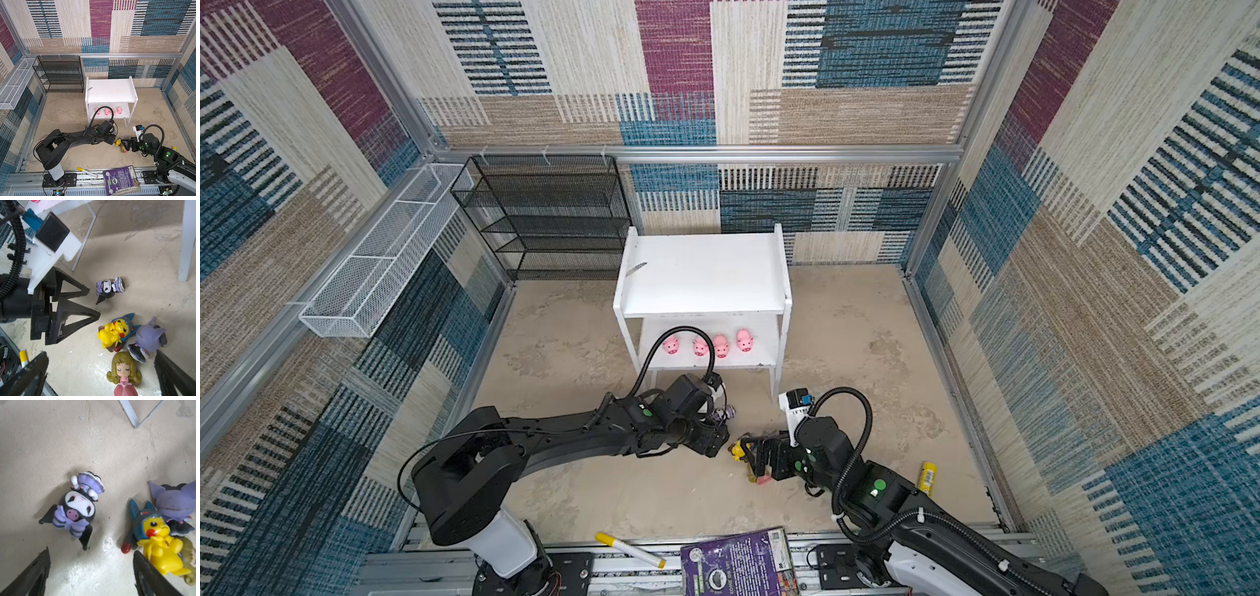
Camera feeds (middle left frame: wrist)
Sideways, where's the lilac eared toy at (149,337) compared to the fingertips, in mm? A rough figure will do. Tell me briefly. It's 67 millimeters right.
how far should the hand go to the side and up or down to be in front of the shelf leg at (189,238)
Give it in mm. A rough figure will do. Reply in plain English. 88 millimeters right and 86 millimeters up to line up with the shelf leg at (189,238).
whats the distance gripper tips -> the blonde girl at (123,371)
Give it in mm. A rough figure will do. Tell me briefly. approx 85 millimeters
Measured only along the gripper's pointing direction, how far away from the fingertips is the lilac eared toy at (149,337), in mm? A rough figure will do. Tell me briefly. Approximately 47 millimeters.
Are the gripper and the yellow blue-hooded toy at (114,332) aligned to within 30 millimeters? No.
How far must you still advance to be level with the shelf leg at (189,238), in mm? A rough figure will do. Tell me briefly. 59 millimeters more.
